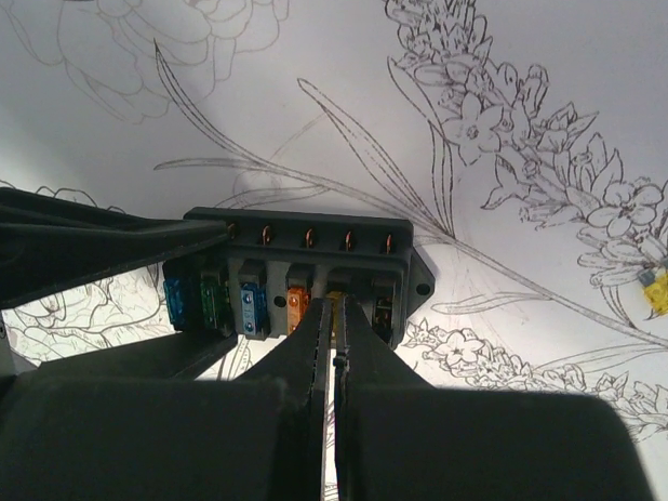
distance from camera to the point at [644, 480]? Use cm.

about 3.0 cm

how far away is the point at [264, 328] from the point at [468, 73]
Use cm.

about 11.7 cm

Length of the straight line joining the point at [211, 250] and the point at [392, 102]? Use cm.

about 8.5 cm

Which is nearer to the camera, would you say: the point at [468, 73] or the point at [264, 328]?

the point at [468, 73]

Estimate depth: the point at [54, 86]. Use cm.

about 17.1 cm

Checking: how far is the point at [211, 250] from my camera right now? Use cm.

about 16.0 cm

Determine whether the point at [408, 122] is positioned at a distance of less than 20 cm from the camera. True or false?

true

